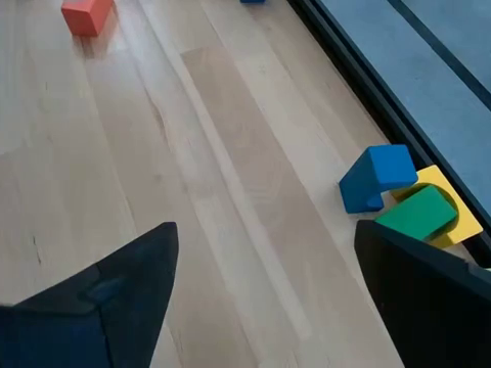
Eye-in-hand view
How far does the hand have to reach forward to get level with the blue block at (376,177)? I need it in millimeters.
118
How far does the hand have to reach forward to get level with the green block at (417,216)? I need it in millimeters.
126
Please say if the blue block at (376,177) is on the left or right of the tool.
right
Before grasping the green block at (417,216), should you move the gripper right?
Yes.
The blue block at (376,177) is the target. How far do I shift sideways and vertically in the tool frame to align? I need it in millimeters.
right: 89; down: 21
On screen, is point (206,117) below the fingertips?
No.
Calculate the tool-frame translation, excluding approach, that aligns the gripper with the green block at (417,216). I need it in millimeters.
right: 129; down: 55
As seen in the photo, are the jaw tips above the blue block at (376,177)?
No.
